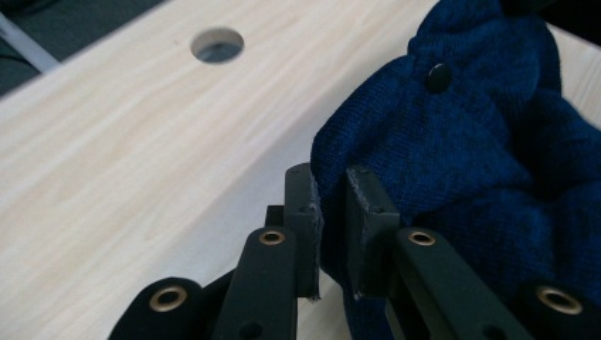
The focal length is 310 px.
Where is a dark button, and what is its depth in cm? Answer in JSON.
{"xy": [440, 77], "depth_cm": 12.5}
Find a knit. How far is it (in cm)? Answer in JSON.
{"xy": [482, 142], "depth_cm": 12.3}
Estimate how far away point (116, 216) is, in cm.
20.9
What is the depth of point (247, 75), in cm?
27.3
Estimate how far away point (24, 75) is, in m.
1.216
